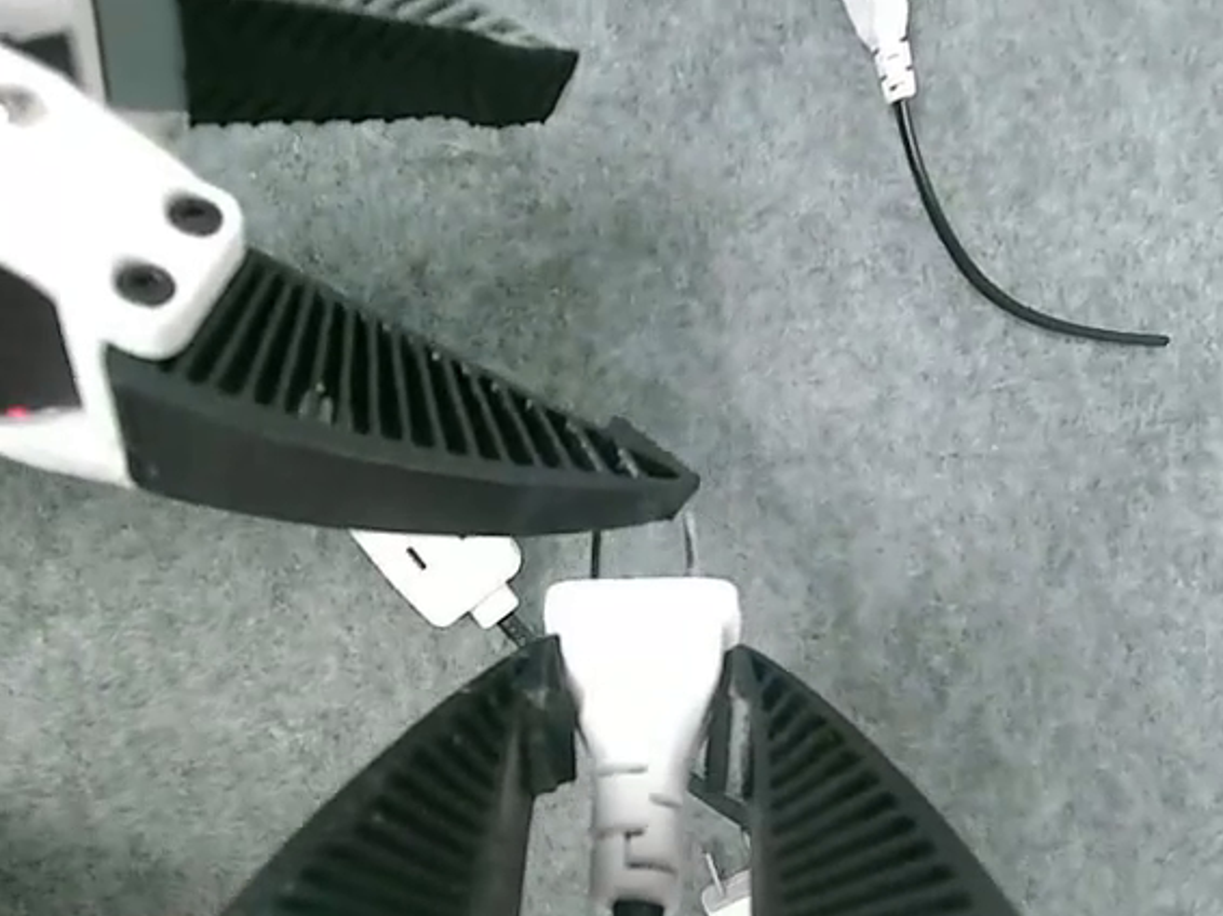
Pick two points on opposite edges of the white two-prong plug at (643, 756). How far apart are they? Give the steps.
Physical size ≈ 4.2 cm
Endpoints: (643, 577), (643, 899)
Size in the image = 899 - 577 = 322 px
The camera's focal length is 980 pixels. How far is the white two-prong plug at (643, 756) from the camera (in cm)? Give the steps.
Depth = focal length · physical size / size in the image = 980 · 4.2 / 322 = 12.8 cm
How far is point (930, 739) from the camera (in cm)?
31.2
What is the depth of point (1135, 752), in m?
0.329
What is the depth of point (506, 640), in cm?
27.9
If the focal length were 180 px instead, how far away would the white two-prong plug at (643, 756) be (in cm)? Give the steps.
Depth = focal length · physical size / size in the image = 180 · 4.2 / 322 = 2.3 cm
